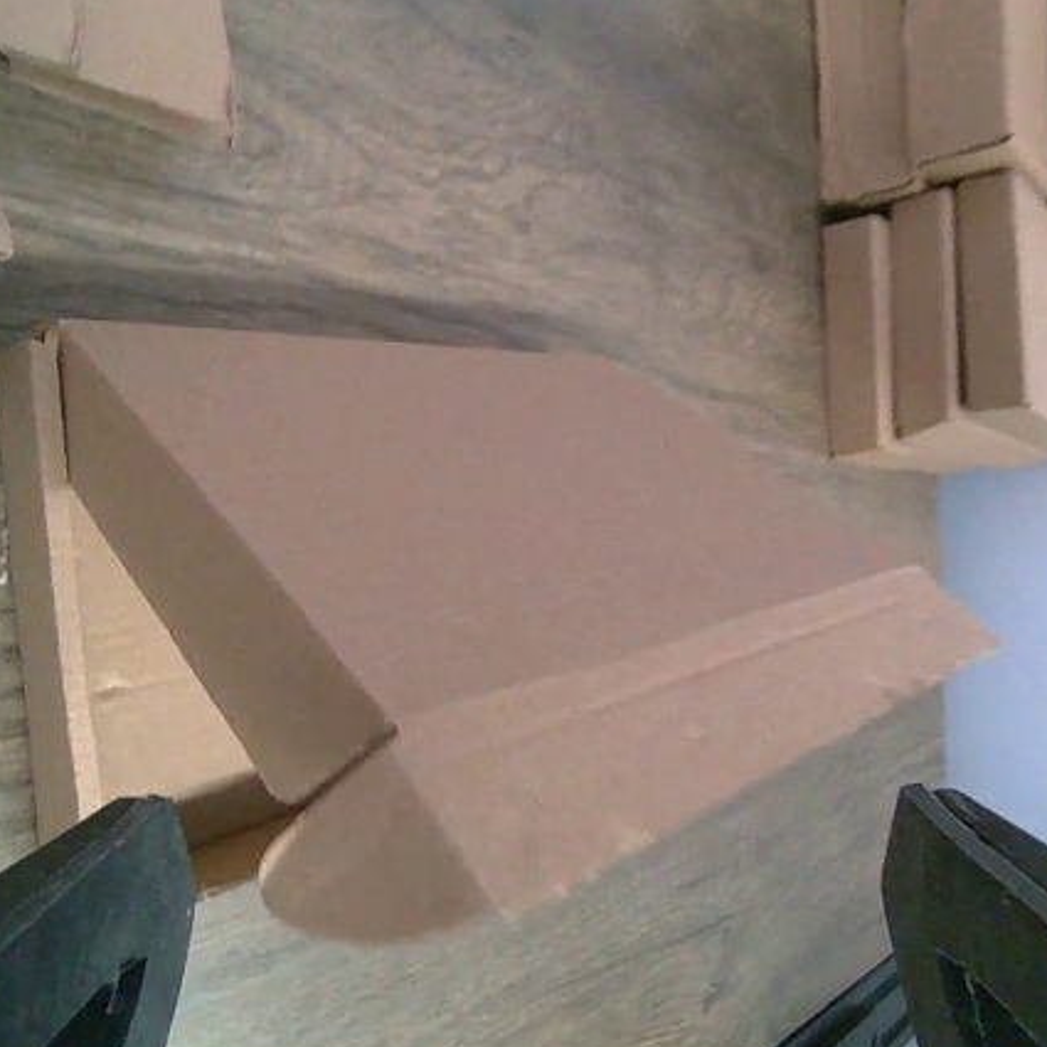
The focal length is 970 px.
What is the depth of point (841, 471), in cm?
56.7
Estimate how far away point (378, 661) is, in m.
0.148
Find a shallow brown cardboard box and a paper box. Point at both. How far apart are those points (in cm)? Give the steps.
Shallow brown cardboard box: at (979, 1), depth ≈ 51.1 cm
Paper box: at (858, 1), depth ≈ 55.3 cm
Difference across the image ≈ 5.5 cm
Depth difference = 55.3 − 51.1 = 4.2 cm
Straight-line distance = √(difference across the image² + depth difference²) = √(5.5² + 4.2²) = 6.9 cm
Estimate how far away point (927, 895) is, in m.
0.084
